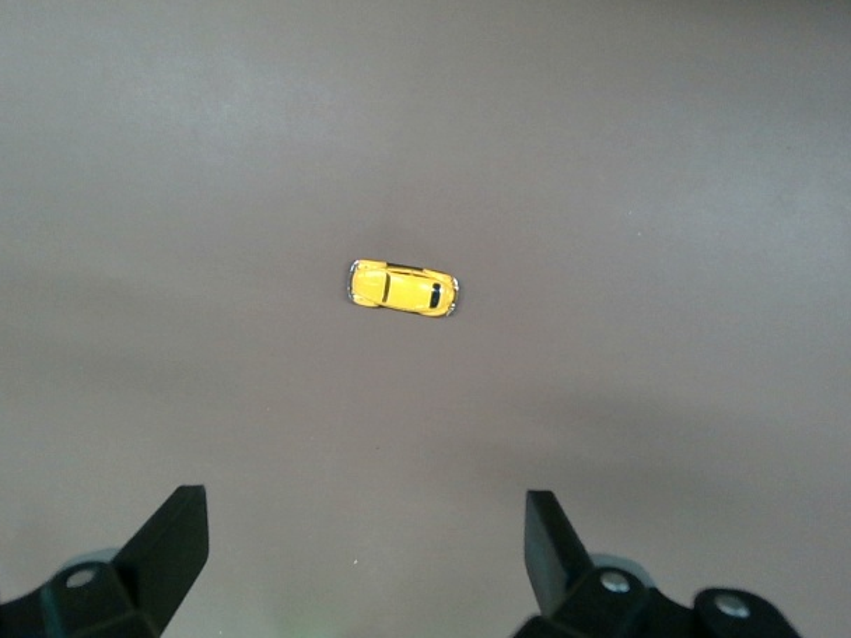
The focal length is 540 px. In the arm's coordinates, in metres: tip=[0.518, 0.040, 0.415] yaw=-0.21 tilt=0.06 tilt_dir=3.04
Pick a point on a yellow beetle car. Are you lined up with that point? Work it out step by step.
Yellow beetle car: pixel (377, 284)
Where the gripper would land: (413, 315)
Error right in the image ≈ -0.036 m
Error up in the image ≈ 0.033 m
Image right, in the arm's axes = (cos(yaw), sin(yaw)) = (cos(-0.21), sin(-0.21)) = (0.978, -0.208)
Image up, in the arm's axes = (-sin(yaw), cos(yaw)) = (0.208, 0.978)
Move = error right × image right + error up × image up = -0.036 × (0.978, -0.208) + 0.033 × (0.208, 0.978) = (-0.028, 0.040) m
Goal = tip + move = (0.518, 0.040) + (-0.028, 0.040) = (0.490, 0.080) m
Distance to move = √((-0.028)² + 0.040²) = 0.049 m
Lined up (within 0.02 m)? 0.049 ≥ 0.02, so no
